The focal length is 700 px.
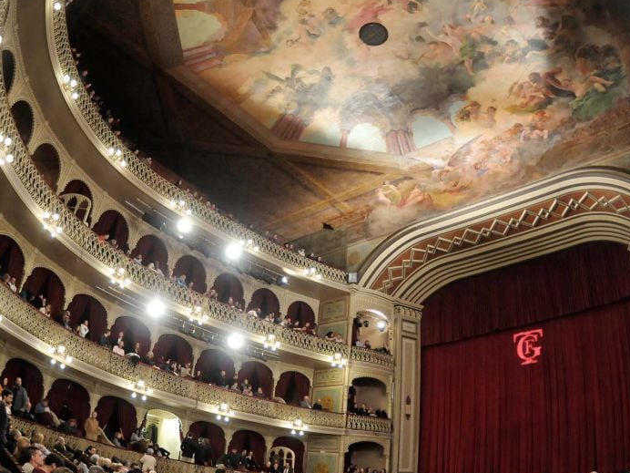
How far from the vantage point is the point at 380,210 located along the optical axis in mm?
22831

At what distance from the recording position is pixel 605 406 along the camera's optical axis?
19.0m

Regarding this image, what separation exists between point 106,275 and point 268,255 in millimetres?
5799

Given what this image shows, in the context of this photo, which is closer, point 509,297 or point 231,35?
point 231,35

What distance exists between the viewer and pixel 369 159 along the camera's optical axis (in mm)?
21098

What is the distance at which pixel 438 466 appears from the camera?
21730 millimetres

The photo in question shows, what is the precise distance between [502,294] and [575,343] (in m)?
3.05

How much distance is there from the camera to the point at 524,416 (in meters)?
20.7

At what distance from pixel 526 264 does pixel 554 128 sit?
17.4 feet

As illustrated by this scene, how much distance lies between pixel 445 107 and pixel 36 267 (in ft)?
37.2

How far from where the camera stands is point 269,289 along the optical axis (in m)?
23.5

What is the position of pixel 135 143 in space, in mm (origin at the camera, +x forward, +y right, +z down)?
(20839, -5312, -2756)

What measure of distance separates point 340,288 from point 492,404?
5.99m

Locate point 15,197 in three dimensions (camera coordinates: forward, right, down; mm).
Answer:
(14600, -6162, -812)

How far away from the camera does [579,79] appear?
17526mm

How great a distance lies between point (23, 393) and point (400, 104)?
467 inches

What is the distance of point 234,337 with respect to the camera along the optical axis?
20.7 metres

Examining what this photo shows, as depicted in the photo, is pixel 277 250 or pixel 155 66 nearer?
pixel 155 66

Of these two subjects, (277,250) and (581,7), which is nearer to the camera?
(581,7)

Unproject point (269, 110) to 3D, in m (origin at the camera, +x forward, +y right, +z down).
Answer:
(19.91, -1.30, -3.59)

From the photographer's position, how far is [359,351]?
22.5 metres
